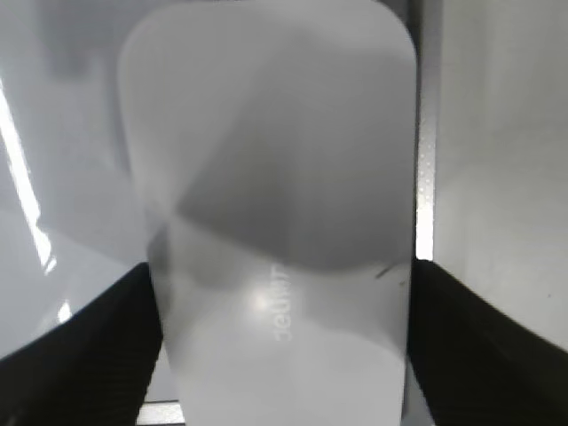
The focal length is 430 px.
**Question:** distance gripper fingertips→the flat white rounded plastic eraser at <271, 177>?
**Answer:** 4.1 cm

